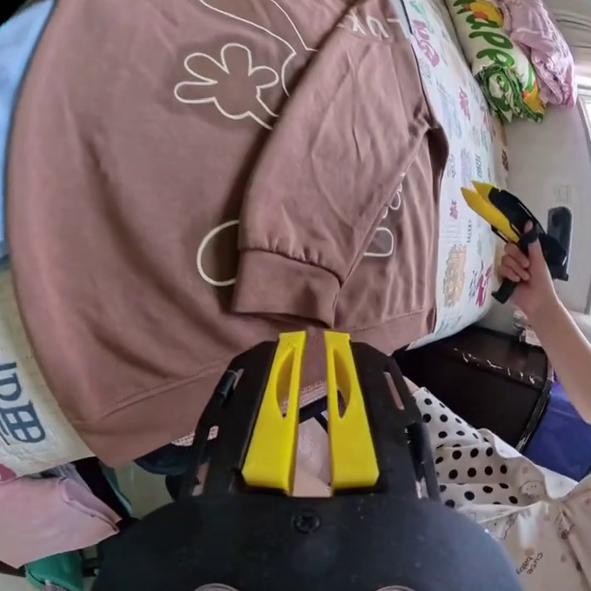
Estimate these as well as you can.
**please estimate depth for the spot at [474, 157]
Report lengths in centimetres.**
73 centimetres

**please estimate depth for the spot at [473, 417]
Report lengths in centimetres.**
83 centimetres

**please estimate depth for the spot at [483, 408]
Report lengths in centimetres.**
80 centimetres

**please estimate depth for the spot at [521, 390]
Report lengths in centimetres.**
69 centimetres

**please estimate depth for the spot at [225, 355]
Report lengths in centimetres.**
26 centimetres

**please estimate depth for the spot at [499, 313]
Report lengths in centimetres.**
130 centimetres

